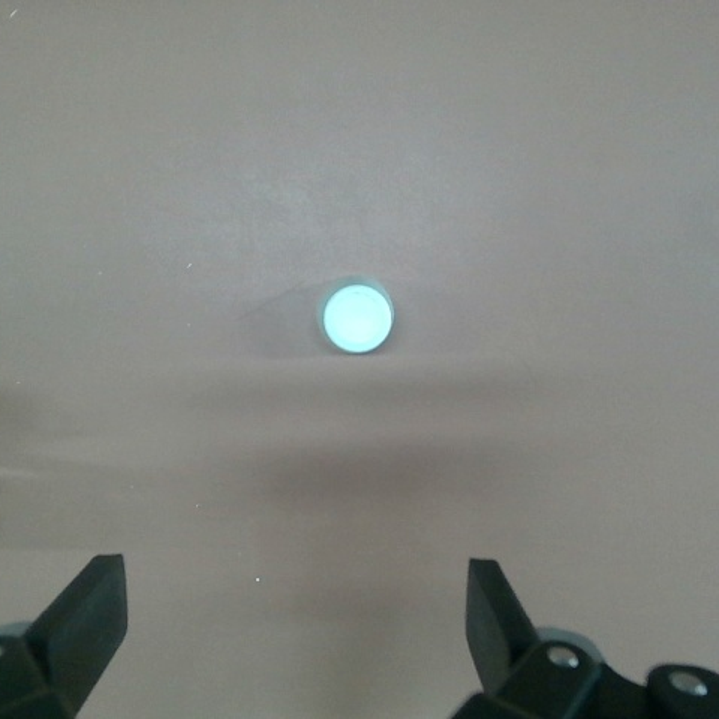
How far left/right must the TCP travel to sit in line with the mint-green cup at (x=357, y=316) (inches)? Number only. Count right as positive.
1.1
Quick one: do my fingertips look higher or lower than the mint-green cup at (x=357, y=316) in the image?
lower
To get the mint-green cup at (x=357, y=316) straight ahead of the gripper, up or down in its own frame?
up
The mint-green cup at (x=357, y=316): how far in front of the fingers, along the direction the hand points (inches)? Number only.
13.0
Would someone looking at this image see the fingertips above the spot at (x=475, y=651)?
yes
